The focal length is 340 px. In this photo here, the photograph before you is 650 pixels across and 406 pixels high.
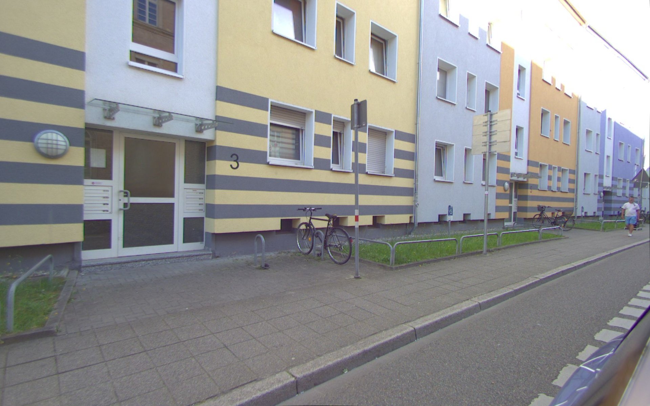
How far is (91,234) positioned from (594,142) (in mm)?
28216

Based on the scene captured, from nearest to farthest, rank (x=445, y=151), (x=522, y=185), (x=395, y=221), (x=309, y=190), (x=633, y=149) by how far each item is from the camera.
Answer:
(x=309, y=190) < (x=395, y=221) < (x=445, y=151) < (x=522, y=185) < (x=633, y=149)

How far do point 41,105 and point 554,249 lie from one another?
11.8 m

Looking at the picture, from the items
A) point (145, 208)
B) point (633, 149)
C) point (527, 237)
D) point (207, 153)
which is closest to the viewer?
point (145, 208)

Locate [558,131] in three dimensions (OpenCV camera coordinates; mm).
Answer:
(13474, -3672, 19029)

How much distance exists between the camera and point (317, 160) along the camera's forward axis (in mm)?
8164

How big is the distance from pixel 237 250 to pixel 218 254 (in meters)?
0.40

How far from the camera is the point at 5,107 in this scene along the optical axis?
14.9 ft

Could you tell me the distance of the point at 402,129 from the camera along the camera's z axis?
1042 centimetres

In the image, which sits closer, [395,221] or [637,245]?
[395,221]

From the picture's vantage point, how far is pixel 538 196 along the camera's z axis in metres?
17.2

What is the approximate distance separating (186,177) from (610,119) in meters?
29.7

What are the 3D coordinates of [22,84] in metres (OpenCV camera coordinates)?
(-4.13, -1.53, 4.65)

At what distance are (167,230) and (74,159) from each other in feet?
6.26

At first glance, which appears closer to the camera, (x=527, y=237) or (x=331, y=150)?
(x=331, y=150)

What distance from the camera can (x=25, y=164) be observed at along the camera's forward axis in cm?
468

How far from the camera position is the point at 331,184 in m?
8.48

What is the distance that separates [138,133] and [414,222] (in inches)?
333

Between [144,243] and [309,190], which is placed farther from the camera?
[309,190]

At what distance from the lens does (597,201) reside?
22919 millimetres

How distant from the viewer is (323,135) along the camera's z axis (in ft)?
27.1

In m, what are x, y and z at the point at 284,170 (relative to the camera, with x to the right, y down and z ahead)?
(-0.83, -0.62, 7.57)

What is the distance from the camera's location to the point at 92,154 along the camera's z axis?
5.56 m
